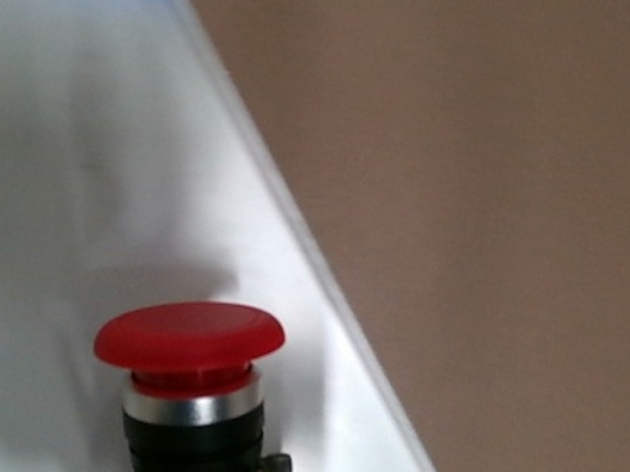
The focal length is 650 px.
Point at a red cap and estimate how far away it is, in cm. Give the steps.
Position in the image: (191, 349)
Edge pixels: (95, 349), (275, 349)
Apparent span = 275 - 95 = 180 px
Actual span ≈ 3.8 cm
Distance = focal length * actual span / apparent span = 650 * 3.8 / 180 = 13.7 cm
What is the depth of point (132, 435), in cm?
13.7
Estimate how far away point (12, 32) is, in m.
0.159
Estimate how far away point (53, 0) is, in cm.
15.9
